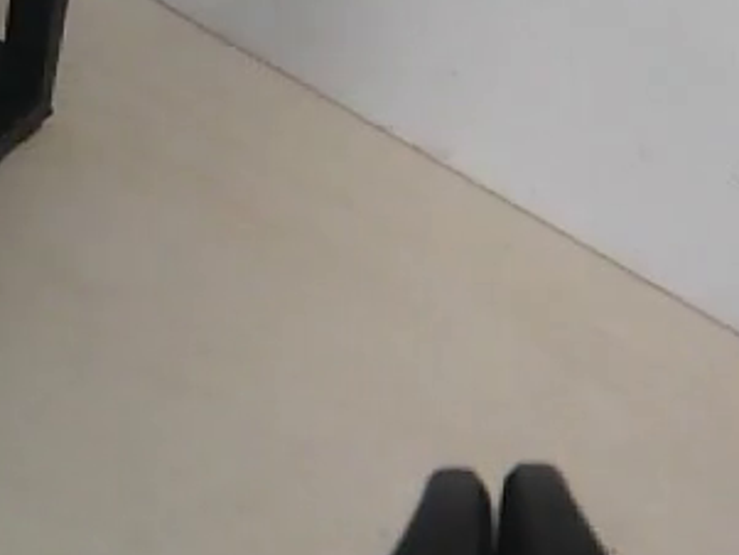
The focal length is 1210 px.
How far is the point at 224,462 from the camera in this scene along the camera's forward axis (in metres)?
0.552

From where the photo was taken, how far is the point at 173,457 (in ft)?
1.796

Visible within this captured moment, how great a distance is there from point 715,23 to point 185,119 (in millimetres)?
276

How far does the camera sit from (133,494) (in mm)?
535

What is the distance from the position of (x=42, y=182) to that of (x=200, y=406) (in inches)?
5.27

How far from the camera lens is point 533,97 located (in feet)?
1.970

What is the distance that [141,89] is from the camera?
2.104ft

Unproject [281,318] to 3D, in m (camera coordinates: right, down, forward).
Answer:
(-0.042, 0.019, 0.597)

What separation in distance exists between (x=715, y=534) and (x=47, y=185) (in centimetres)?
37.0

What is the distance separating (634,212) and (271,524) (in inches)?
9.79

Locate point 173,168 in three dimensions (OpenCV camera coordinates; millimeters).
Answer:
(-98, -55, 623)

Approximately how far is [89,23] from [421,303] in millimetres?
227

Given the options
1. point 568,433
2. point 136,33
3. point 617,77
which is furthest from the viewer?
point 136,33

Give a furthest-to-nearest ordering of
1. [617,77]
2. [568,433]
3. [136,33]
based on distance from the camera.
[136,33]
[568,433]
[617,77]

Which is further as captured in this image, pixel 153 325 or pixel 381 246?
pixel 381 246

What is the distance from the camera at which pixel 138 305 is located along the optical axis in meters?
0.580

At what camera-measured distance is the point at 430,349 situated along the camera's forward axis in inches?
24.06

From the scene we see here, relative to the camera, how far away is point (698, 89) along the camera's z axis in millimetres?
550

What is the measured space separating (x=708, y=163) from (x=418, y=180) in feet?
0.531

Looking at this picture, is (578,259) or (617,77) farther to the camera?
(578,259)

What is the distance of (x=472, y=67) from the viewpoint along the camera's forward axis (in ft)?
1.977

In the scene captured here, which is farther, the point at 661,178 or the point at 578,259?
the point at 578,259

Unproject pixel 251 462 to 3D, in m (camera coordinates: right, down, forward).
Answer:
(-0.052, 0.083, 0.556)
